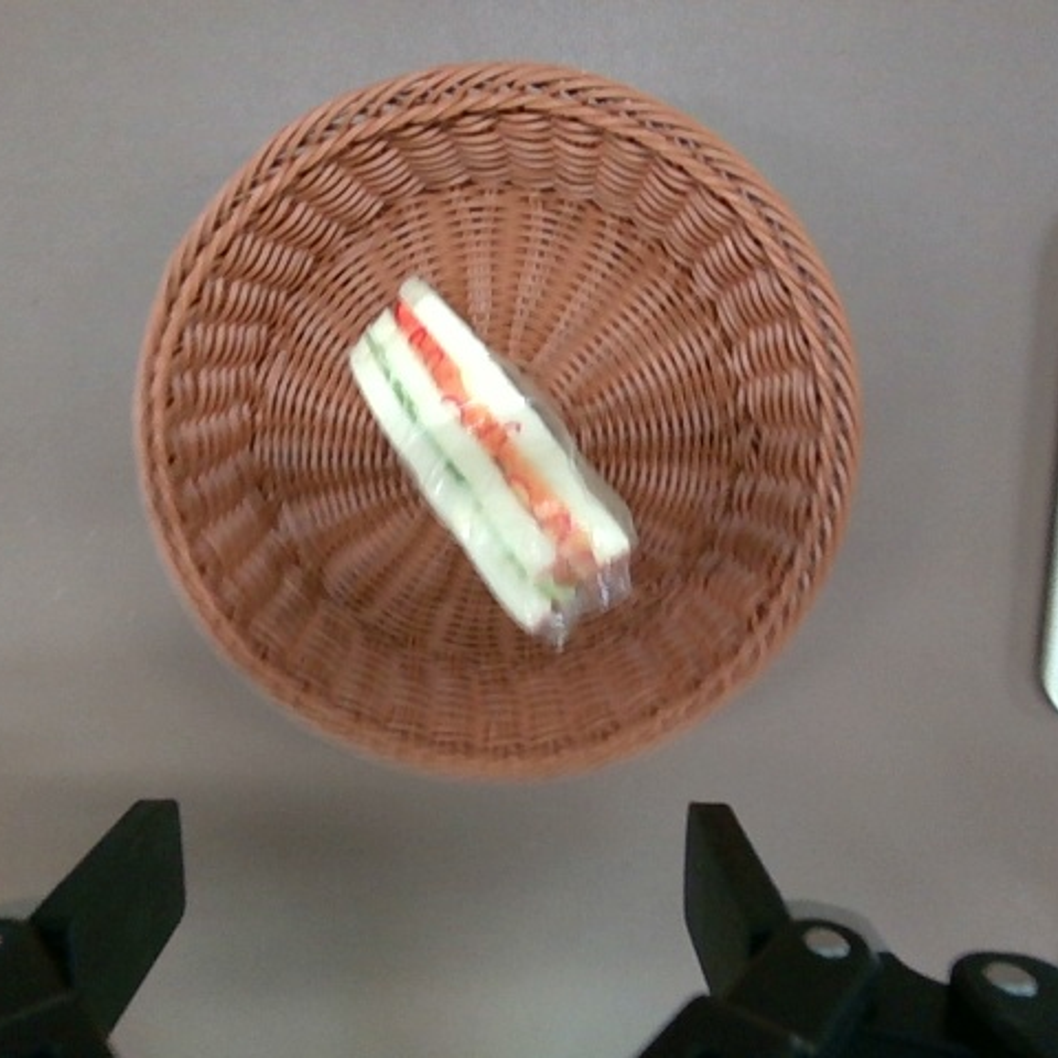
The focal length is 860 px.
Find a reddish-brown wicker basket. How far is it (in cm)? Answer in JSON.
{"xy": [602, 241], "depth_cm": 36.3}
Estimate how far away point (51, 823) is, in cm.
46.7
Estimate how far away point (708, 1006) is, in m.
0.086
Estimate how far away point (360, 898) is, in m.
0.481
